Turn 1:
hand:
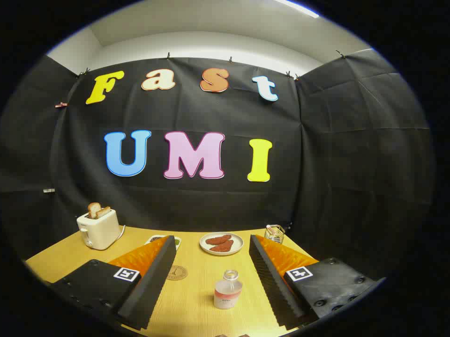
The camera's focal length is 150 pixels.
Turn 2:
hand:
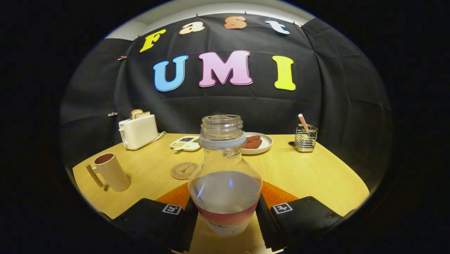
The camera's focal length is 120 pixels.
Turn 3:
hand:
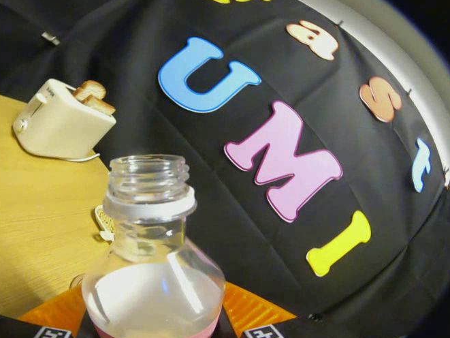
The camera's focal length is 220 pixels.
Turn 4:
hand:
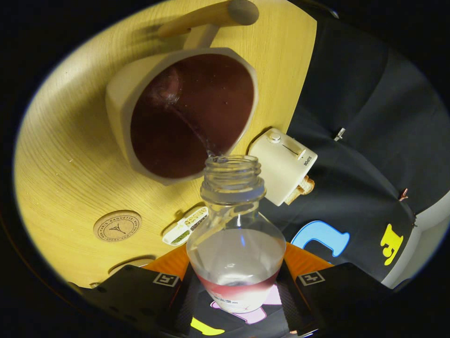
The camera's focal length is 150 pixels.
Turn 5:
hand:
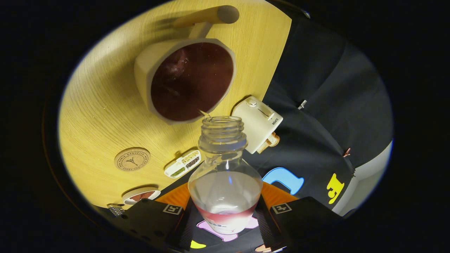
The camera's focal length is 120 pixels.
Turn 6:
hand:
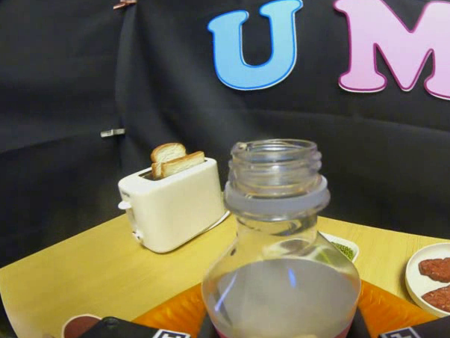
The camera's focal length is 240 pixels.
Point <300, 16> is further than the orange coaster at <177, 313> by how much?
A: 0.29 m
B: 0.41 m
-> B: 0.41 m
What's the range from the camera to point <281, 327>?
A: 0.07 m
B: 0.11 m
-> A: 0.07 m
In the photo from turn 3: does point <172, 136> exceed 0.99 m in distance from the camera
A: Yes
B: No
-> B: No
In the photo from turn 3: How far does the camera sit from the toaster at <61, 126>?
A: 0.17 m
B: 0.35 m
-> B: 0.35 m
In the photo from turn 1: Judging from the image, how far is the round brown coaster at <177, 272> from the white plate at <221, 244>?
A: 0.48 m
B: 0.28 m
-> B: 0.28 m
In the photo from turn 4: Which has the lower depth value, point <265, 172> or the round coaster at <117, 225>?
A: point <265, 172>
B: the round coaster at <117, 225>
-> B: the round coaster at <117, 225>
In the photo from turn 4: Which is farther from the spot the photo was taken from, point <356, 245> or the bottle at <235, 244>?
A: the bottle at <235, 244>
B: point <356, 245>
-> B: point <356, 245>
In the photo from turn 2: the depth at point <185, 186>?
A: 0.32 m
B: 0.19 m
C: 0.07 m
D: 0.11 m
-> D: 0.11 m
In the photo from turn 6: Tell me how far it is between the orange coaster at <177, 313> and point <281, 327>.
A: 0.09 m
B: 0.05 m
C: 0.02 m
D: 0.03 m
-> B: 0.05 m
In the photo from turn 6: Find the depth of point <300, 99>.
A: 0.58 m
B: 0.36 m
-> A: 0.58 m
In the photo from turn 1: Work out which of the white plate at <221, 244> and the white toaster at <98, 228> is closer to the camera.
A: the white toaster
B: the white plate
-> A: the white toaster
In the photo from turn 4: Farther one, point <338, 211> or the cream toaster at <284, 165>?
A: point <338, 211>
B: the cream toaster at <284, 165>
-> A: point <338, 211>
